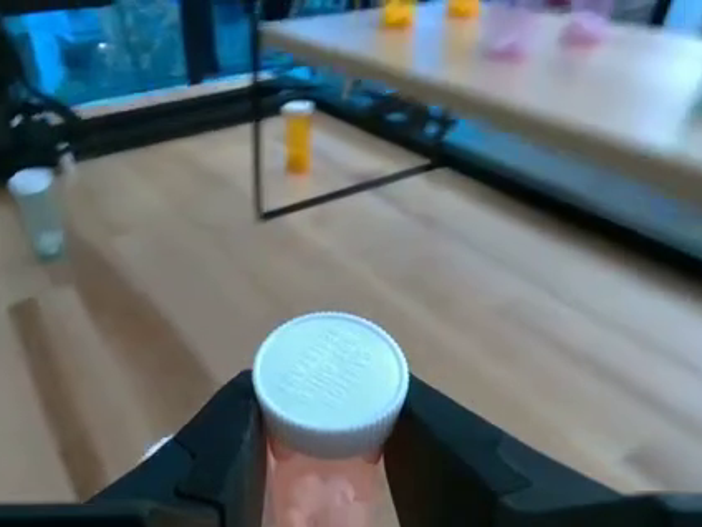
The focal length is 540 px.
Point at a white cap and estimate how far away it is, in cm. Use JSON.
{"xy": [330, 372], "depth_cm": 8.8}
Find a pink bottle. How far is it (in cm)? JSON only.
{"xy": [585, 32], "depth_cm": 30.0}
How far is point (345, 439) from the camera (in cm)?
8.4
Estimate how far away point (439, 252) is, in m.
0.408
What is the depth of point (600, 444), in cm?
26.3
